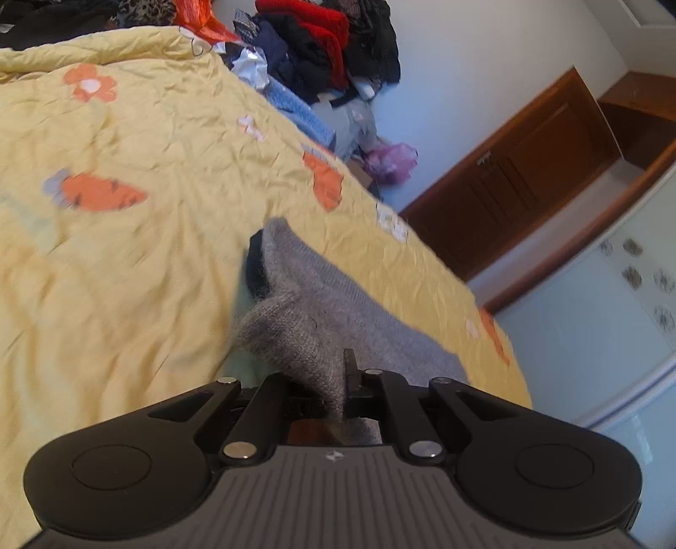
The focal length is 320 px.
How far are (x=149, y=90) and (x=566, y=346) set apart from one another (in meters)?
1.501

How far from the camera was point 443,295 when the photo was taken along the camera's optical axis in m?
0.621

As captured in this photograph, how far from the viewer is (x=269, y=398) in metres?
0.084

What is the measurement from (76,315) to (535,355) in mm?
1470

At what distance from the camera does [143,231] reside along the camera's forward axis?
22.2 cm

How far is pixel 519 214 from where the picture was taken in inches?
88.93

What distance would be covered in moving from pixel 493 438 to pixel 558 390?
4.148ft

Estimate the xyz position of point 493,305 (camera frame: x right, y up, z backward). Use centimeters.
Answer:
(82.3, -12.3, -147.4)

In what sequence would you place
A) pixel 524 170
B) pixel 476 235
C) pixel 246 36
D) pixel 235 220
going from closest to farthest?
pixel 235 220 → pixel 246 36 → pixel 524 170 → pixel 476 235

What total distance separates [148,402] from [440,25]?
248.4 centimetres

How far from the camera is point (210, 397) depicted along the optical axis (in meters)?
0.084

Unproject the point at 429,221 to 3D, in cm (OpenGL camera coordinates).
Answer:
(77.6, 47.6, -243.3)

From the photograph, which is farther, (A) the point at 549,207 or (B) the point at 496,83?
(A) the point at 549,207

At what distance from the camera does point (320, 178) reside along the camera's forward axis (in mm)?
512

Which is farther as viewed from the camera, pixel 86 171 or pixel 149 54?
pixel 149 54

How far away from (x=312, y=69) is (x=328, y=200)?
119.1 centimetres

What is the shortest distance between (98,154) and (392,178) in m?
1.990

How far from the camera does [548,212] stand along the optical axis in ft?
7.194

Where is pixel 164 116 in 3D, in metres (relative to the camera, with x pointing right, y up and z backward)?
(-0.212, 0.207, -0.319)

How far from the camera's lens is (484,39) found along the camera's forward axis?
1562 millimetres

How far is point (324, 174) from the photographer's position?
0.547m

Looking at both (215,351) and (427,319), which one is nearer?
(215,351)

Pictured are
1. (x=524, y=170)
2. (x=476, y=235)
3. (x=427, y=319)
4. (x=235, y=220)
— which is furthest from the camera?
(x=476, y=235)
